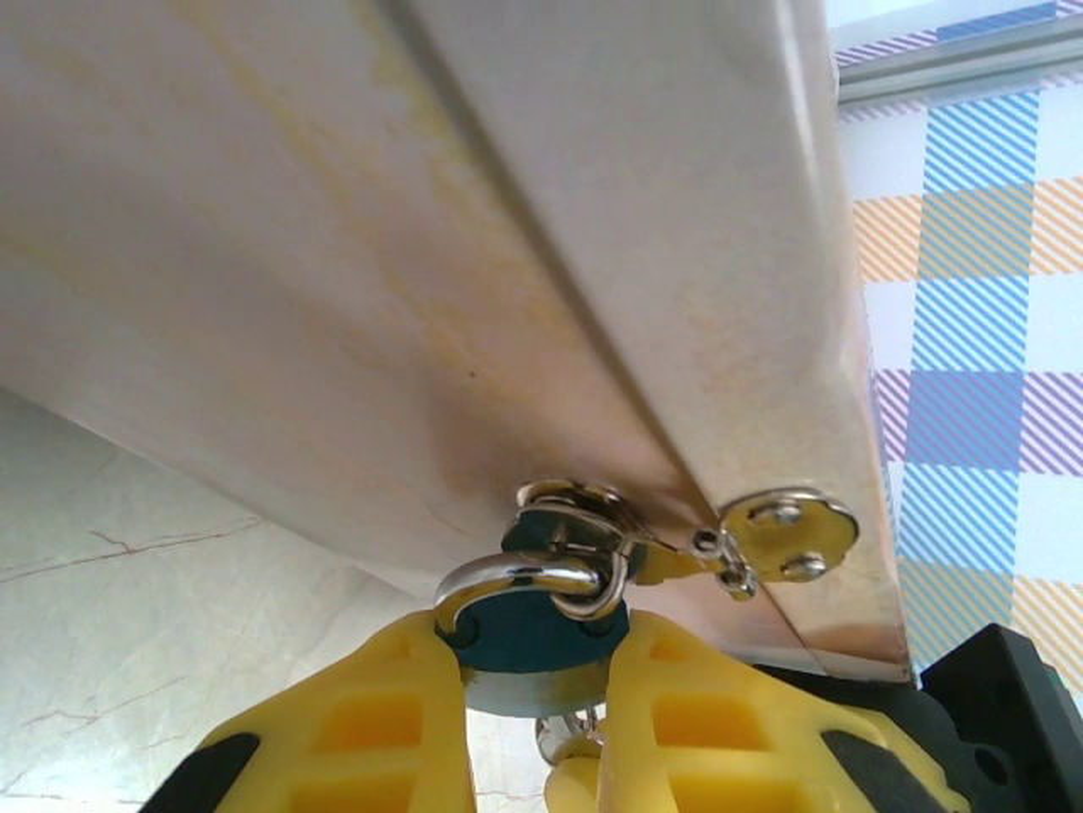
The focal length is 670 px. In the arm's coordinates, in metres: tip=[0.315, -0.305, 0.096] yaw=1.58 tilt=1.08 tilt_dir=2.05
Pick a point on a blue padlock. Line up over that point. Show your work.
Blue padlock: pixel (528, 630)
Where the gripper would land: (212, 578)
Gap right in the image ≈ -0.009 m, ignoring height (the point only appears right of the landing spot because of the viewpoint)
Gap up in the image ≈ 0.008 m, ignoring height (the point only appears below the landing spot because of the viewpoint)
Image right, in the arm's axes = (cos(yaw), sin(yaw)) = (cos(1.58), sin(1.58)) = (-0.009, 1.000)
Image up, in the arm's axes = (-sin(yaw), cos(yaw)) = (-1.000, -0.009)
Move = gap right × image right + gap up × image up = -0.009 × (-0.009, 1.000) + 0.008 × (-1.000, -0.009) = (-0.008, -0.009) m
Goal = tip + move = (0.315, -0.305) + (-0.008, -0.009) = (0.307, -0.314) m
Distance to move = √((-0.008)² + (-0.009)²) = 0.012 m
Lined up already (within 0.02 m)? 0.012 < 0.02, so yes
